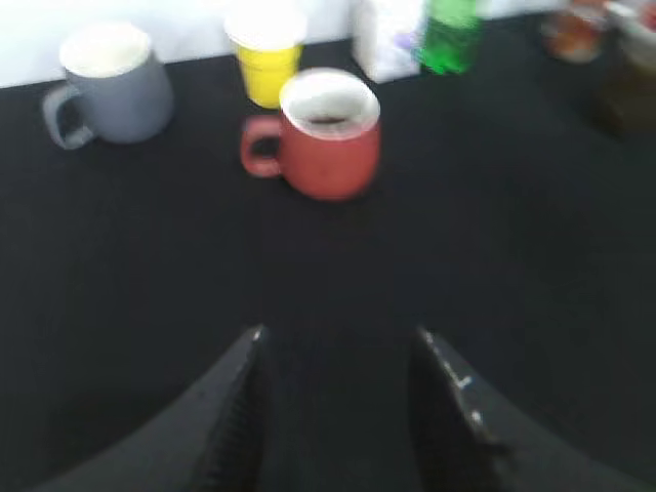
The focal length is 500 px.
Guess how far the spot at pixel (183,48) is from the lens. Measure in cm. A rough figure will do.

57 cm

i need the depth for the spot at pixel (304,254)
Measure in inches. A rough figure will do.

16 in

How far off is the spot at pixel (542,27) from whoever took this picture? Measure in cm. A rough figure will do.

64 cm

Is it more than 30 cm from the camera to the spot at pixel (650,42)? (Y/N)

Y

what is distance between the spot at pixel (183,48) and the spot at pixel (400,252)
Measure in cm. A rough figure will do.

35 cm

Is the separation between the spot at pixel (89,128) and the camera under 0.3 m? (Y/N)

N

